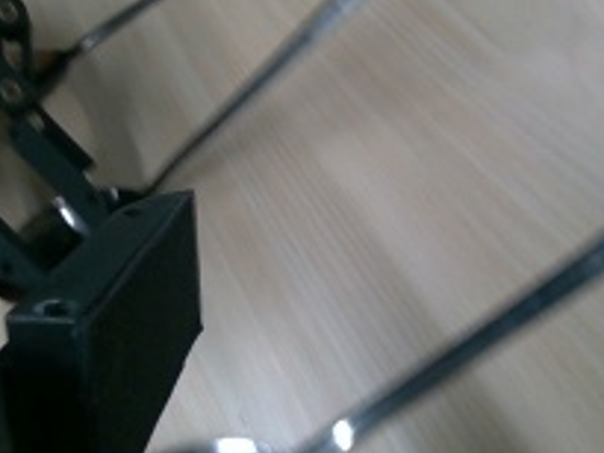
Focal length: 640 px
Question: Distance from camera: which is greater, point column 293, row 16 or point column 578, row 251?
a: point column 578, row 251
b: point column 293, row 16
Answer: b

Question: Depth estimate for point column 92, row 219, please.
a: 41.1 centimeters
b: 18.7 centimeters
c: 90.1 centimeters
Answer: b

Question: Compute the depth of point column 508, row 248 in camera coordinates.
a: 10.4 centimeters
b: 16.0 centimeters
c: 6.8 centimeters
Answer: b

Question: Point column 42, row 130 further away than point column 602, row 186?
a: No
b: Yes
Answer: b

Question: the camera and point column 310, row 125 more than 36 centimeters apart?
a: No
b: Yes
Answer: a

